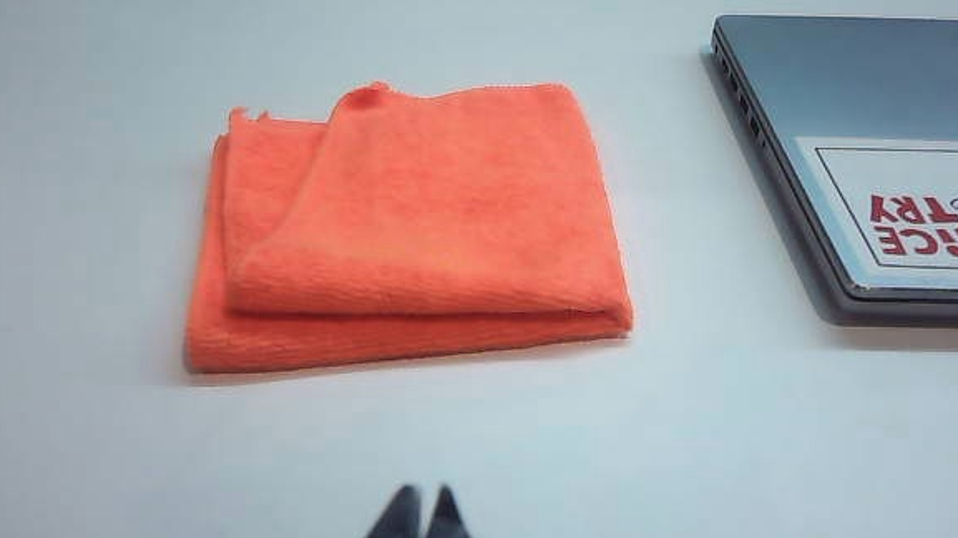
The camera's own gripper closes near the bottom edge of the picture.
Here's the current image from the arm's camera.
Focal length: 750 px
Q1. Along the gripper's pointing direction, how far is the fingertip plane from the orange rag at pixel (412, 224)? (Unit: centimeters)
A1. 19.3 cm

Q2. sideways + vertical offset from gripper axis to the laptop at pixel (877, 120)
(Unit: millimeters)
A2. 185 mm to the right, 55 mm down

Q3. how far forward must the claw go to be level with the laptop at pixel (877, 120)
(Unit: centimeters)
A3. 27.0 cm

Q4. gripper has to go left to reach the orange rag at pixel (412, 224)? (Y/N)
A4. Y

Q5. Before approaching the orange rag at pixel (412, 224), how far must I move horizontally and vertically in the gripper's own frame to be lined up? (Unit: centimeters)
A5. 2.7 cm to the left, 6.8 cm down

